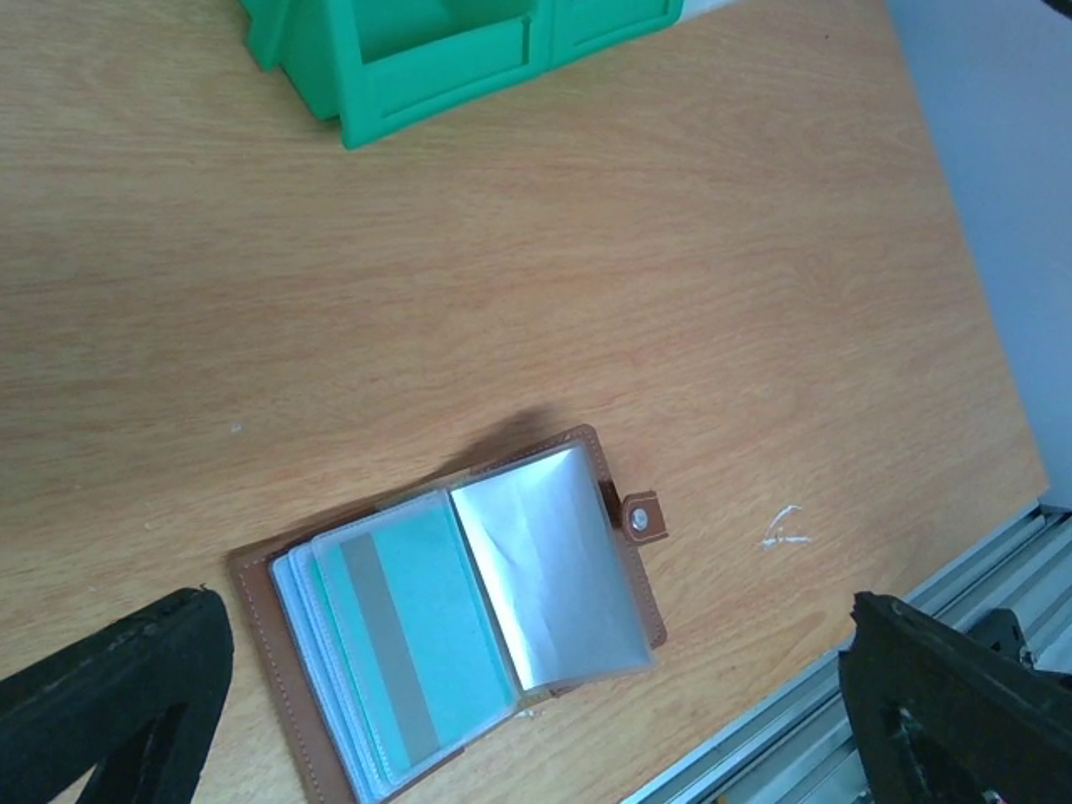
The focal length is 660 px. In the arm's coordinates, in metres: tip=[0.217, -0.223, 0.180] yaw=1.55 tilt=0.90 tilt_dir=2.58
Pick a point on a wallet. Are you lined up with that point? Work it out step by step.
Wallet: at (419, 615)
Where the gripper would land, going straight down: (281, 603)
Gap right in the image ≈ 0.051 m
Gap up in the image ≈ -0.005 m
Image right, in the arm's axes = (cos(yaw), sin(yaw)) = (cos(1.55), sin(1.55)) = (0.021, 1.000)
Image up, in the arm's axes = (-sin(yaw), cos(yaw)) = (-1.000, 0.021)
Move = gap right × image right + gap up × image up = 0.051 × (0.021, 1.000) + (-0.005) × (-1.000, 0.021) = (0.006, 0.051) m
New position = tip + move = (0.217, -0.223) + (0.006, 0.051) = (0.223, -0.172) m
Length of the move = √(0.006² + 0.051²) = 0.051 m
Lined up (within 0.02 m)? 0.051 ≥ 0.02, so no
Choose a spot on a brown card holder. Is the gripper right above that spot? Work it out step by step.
Brown card holder: at (639, 520)
Where the gripper would land, going straight down: (281, 603)
Gap right in the image ≈ 0.132 m
Gap up in the image ≈ 0.034 m
Image right, in the arm's axes = (cos(yaw), sin(yaw)) = (cos(1.55), sin(1.55)) = (0.021, 1.000)
Image up, in the arm's axes = (-sin(yaw), cos(yaw)) = (-1.000, 0.021)
Move = gap right × image right + gap up × image up = 0.132 × (0.021, 1.000) + 0.034 × (-1.000, 0.021) = (-0.031, 0.133) m
New position = tip + move = (0.217, -0.223) + (-0.031, 0.133) = (0.186, -0.090) m
Length of the move = √((-0.031)² + 0.133²) = 0.137 m
Lined up (within 0.02 m)? 0.137 ≥ 0.02, so no
